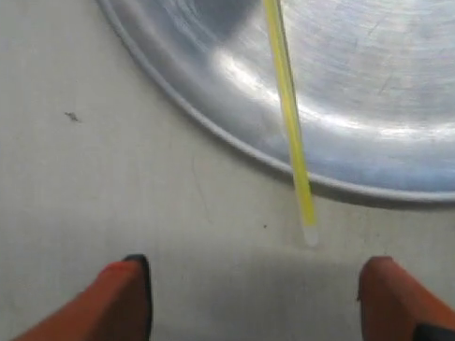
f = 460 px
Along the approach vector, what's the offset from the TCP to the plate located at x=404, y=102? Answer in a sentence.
Depth-wise, along the approach, the plate located at x=404, y=102 lies in front of the fingers by 59 mm.

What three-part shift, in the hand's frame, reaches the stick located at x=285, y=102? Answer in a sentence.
The end effector reaches the stick located at x=285, y=102 with its fingertips after moving 10 mm to the right, 34 mm up and 67 mm forward.

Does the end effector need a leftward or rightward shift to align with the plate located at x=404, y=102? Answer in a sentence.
Horizontally, the plate located at x=404, y=102 is offset from the gripper to the right.

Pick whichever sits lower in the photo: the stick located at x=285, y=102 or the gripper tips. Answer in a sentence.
In the photo, the gripper tips appear lower than the stick located at x=285, y=102.

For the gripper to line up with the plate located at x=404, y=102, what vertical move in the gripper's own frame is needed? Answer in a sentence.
In the wrist view, the vertical jog that puts the tool tip in line with the plate located at x=404, y=102 is 36 mm up.

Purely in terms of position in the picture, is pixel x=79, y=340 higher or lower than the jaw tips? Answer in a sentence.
Pixel x=79, y=340 is lower in the picture.

